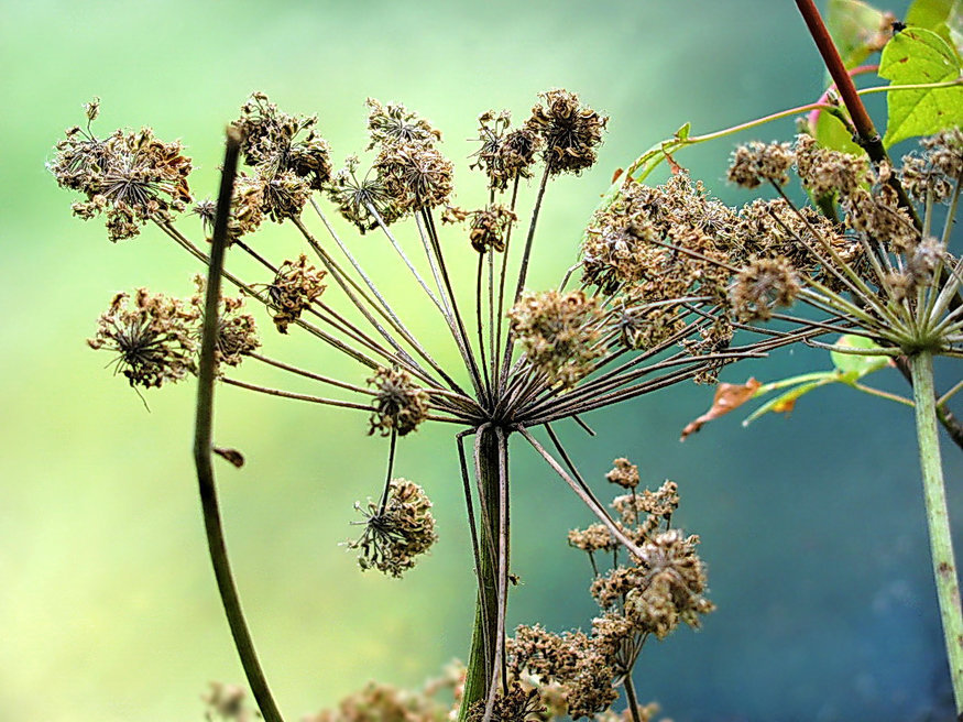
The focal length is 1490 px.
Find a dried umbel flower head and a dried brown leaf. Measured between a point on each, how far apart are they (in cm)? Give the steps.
Dried umbel flower head: at (123, 177), depth ≈ 30.6 cm
Dried brown leaf: at (723, 404), depth ≈ 29.7 cm
Gap in the image plane ≈ 13.0 cm
Depth gap = 30.6 - 29.7 = 0.9 cm
Distance = √(gap in the image plane² + depth gap²) = √(13.0² + 0.9²) = 13.0 cm
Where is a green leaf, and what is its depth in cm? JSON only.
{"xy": [790, 397], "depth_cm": 31.4}
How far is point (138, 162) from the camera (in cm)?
30.8
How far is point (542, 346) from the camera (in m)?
0.26
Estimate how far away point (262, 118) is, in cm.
32.1
